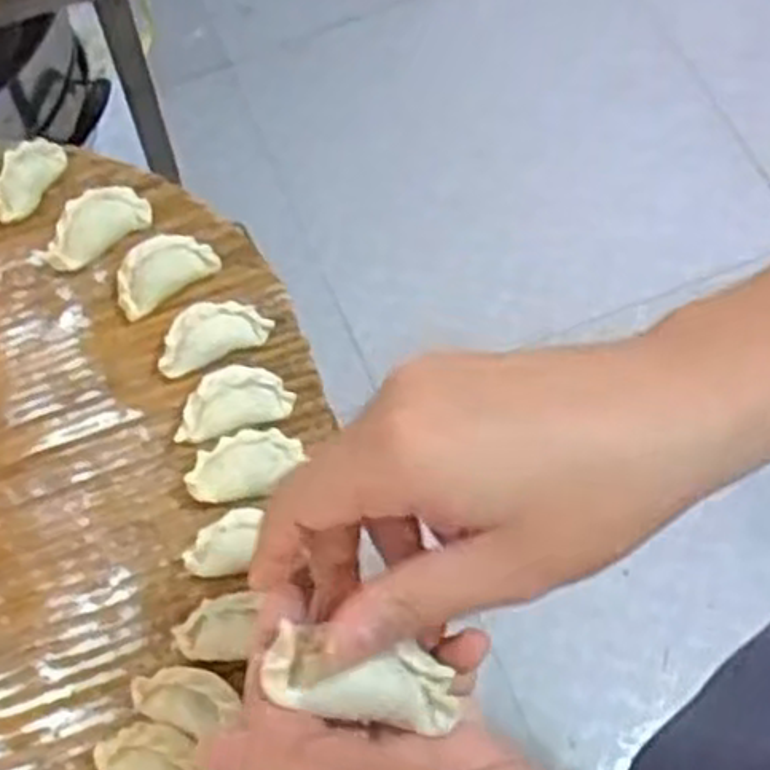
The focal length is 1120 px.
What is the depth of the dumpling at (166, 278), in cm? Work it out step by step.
Endpoints: (118, 304), (211, 246)
Physical span ≈ 5.6 cm
Span in the image = √((211 − 118)² + (304 − 246)²) = 110 px
Distance from the camera = focal length × physical span / span in the image = 1120 × 5.6 / 110 = 57.0 cm
